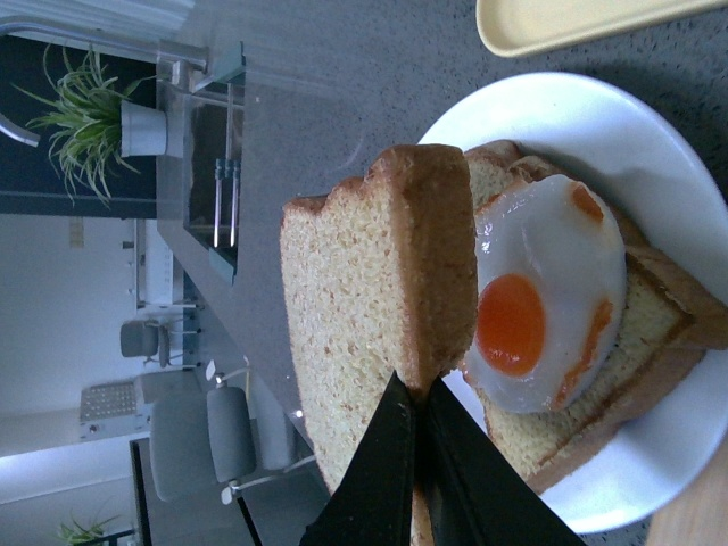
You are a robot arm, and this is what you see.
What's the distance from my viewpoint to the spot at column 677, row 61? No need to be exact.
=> Roughly 16 centimeters
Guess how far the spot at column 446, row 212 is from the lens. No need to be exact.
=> Roughly 9 centimeters
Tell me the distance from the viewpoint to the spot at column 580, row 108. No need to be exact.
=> Roughly 16 centimeters
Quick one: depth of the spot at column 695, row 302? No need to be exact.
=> Roughly 12 centimeters
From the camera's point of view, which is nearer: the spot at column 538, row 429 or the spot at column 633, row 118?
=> The spot at column 633, row 118
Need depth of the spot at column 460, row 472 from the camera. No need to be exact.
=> Roughly 7 centimeters
